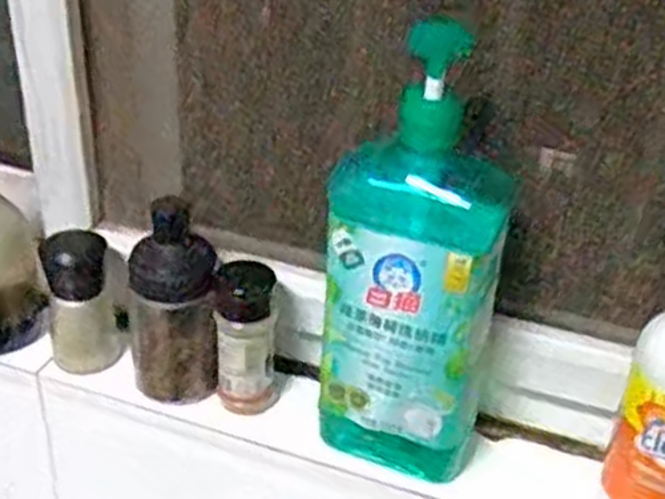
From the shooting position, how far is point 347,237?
52.2 centimetres

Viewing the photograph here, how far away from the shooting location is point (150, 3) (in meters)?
0.637

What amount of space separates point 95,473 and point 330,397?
24.0 centimetres

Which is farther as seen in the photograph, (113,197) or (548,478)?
(113,197)

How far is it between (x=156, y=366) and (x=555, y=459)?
271mm

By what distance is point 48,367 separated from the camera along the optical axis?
67.7cm

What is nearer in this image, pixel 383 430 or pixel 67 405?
pixel 383 430

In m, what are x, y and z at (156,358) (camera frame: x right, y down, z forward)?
(-0.119, 0.074, 0.630)

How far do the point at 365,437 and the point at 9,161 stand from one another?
1.014 feet

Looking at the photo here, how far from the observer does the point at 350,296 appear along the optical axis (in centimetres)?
53.7

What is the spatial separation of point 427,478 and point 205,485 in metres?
0.196

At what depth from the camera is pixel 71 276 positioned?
24.98 inches

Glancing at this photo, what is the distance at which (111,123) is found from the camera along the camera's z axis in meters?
0.660

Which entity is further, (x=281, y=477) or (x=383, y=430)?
(x=281, y=477)

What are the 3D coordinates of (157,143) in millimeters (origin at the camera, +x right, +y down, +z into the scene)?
(-127, -77, 679)

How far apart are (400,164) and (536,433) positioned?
0.745 feet

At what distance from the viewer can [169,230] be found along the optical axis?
0.608 metres

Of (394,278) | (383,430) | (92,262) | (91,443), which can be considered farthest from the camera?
(91,443)

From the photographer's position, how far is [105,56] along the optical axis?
2.097ft

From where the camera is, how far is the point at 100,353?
668 millimetres

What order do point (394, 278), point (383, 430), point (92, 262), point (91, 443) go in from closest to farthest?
point (394, 278)
point (383, 430)
point (92, 262)
point (91, 443)

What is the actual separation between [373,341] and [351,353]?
18 millimetres

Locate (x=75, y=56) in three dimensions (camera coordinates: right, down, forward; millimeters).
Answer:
(-172, -129, 629)
